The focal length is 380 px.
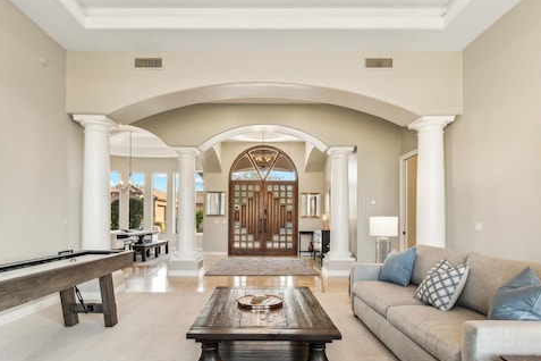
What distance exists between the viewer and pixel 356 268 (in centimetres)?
458

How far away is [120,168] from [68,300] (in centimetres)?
991

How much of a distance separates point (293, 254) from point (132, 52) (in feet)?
26.6

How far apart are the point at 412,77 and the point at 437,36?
0.61 metres

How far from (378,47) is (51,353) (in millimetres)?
5219

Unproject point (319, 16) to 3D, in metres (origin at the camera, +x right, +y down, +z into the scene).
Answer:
(0.60, -2.02, 4.85)

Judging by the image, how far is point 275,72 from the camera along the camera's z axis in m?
5.48

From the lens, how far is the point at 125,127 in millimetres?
8156

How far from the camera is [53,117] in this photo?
5.16 metres

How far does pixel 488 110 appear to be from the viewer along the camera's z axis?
4.88 meters

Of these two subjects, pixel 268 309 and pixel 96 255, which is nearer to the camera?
pixel 268 309

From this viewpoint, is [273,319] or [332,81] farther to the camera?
[332,81]

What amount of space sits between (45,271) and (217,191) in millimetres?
9074

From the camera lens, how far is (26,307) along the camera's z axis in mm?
4338

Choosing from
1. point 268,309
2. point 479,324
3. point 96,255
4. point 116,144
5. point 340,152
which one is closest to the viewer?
point 479,324

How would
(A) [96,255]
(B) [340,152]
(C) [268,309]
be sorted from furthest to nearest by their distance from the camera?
(B) [340,152], (A) [96,255], (C) [268,309]

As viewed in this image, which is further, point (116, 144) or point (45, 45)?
point (116, 144)

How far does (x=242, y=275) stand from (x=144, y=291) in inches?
87.4

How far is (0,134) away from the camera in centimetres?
408

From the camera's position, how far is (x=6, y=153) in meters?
4.18

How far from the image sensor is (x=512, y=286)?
2.48 meters

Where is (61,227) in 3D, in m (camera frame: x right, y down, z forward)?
(-2.90, 0.66, 5.24)

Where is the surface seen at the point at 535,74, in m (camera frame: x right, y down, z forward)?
(2.74, -1.09, 4.04)
